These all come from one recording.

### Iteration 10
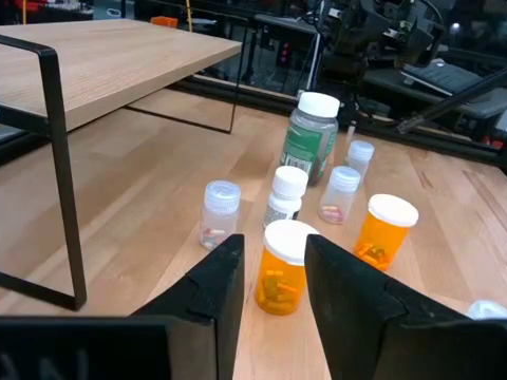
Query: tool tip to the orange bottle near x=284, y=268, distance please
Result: About 14.3cm.

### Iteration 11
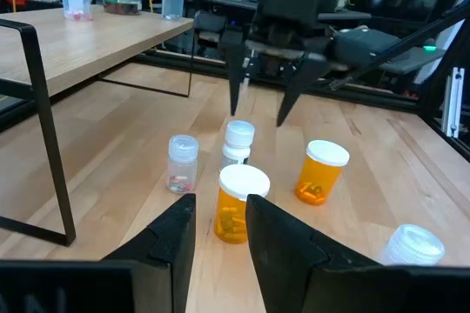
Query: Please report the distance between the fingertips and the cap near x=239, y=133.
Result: About 21.9cm.
